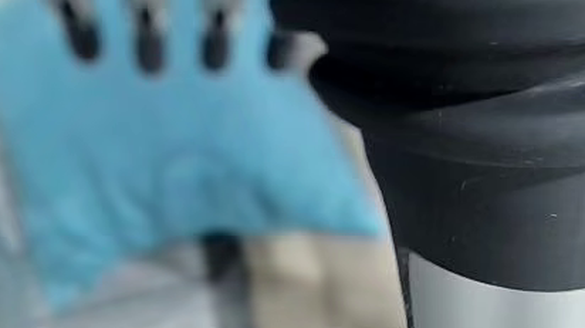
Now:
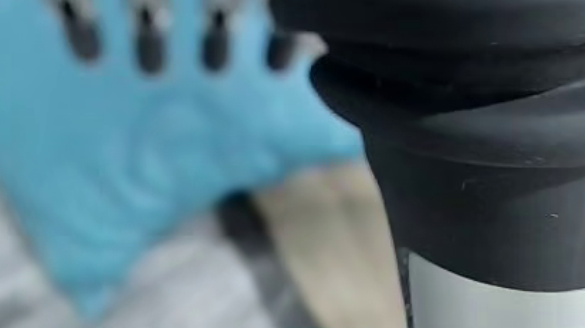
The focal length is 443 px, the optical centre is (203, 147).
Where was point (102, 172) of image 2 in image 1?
[101, 173]
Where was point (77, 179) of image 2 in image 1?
[76, 173]
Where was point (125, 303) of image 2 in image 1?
[89, 309]
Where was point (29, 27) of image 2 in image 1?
hidden
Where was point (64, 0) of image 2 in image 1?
on the gripper
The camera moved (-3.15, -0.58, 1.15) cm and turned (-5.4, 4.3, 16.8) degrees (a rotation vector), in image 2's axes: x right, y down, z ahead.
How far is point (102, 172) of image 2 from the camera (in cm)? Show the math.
Same point in image 1: (101, 173)
Lens distortion: small
Corrected for the turn = (101, 173) rotated by (5.4, -4.3, -16.8) degrees = (72, 166)
Parallax in x = 72 − 102 = -30 px
Pixels from centre = 72 − 203 = -131 px
Depth = (focal length × move right − pixels from centre × move ahead) ÷ parallax = (443 × (-3.15) − (-131) × 1.15) ÷ (-30) = (-1395.45 − (-150.65)) ÷ (-30) = -1244.8 ÷ (-30) = 41.5 cm
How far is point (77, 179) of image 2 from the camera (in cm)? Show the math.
Same point in image 1: (76, 173)
Lens distortion: small
Corrected for the turn = (76, 173) rotated by (5.4, -4.3, -16.8) degrees = (48, 173)
Parallax in x = 48 − 77 = -29 px
Pixels from centre = 48 − 203 = -155 px
Depth = (focal length × move right − pixels from centre × move ahead) ÷ parallax = (443 × (-3.15) − (-155) × 1.15) ÷ (-29) = (-1395.45 − (-178.25)) ÷ (-29) = -1217.2 ÷ (-29) = 42.0 cm
